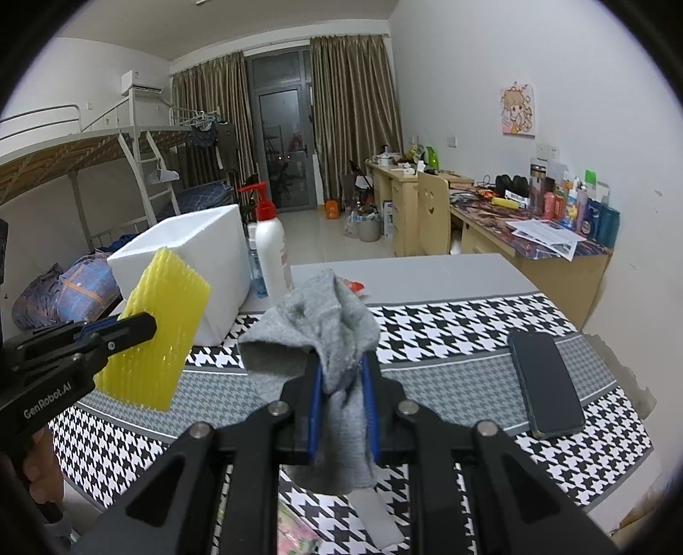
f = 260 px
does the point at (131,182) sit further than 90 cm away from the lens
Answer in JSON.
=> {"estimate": true}
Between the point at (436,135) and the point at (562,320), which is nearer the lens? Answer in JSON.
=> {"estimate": "point at (562,320)"}
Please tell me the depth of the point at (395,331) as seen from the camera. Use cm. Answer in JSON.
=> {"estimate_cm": 35.2}
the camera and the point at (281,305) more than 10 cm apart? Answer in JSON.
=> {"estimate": true}
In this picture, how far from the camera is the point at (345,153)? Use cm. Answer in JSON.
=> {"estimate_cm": 333.2}
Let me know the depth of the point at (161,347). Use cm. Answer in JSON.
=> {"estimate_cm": 15.0}
